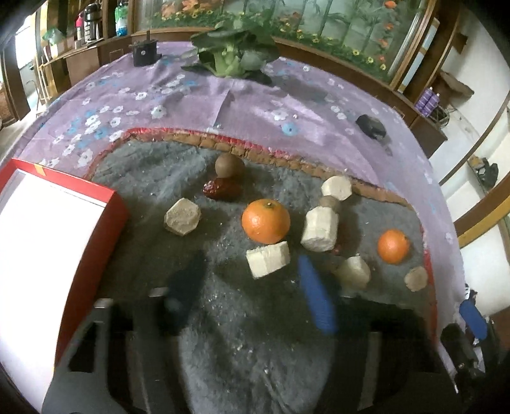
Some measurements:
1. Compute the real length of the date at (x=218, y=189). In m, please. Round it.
Approximately 0.03 m.
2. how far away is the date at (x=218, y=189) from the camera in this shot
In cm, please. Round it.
Looks like 15 cm.
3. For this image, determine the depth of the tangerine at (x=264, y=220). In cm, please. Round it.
About 13 cm.
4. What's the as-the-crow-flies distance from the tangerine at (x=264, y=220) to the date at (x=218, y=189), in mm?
Estimated: 45 mm.
